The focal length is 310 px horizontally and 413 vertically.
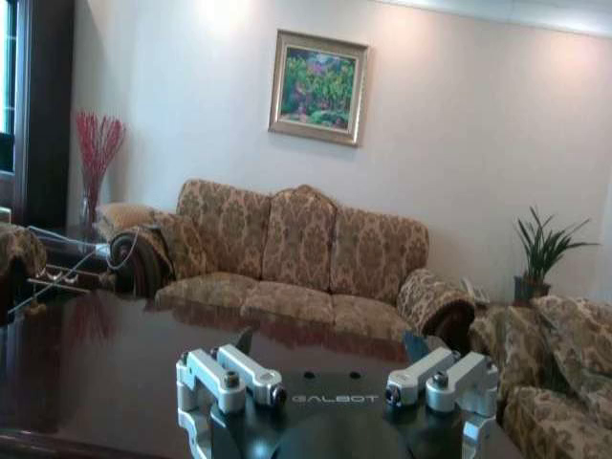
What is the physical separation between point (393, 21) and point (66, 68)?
2893 mm

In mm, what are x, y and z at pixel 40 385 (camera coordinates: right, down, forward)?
(-714, 303, 821)

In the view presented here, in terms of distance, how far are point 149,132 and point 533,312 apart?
3.050m

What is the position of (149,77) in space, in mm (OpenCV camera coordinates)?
(-1438, -1057, 2788)

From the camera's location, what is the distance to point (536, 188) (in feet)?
8.986

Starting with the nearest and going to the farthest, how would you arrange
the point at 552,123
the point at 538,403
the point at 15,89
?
1. the point at 538,403
2. the point at 15,89
3. the point at 552,123

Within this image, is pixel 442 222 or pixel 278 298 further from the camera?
pixel 442 222

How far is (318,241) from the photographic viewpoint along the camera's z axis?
8.237ft

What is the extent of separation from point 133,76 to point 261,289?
1950mm

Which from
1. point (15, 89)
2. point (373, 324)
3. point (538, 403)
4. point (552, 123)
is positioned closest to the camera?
point (538, 403)

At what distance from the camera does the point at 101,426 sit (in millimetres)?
728

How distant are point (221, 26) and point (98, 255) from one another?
1.762 metres

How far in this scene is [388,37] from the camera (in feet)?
8.915

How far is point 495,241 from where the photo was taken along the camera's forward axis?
276.6 centimetres

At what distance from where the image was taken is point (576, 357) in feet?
4.584

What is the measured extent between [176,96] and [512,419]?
2984 millimetres

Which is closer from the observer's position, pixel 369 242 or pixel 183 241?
pixel 183 241

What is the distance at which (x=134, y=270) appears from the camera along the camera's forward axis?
1.926 meters

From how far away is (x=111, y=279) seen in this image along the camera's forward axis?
1951 mm

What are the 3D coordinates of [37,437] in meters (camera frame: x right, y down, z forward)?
(-0.595, 0.334, 0.678)

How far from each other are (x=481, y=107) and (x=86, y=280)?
10.650 ft

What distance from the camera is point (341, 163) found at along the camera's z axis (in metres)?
2.782

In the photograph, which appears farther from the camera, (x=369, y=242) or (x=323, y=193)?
(x=323, y=193)
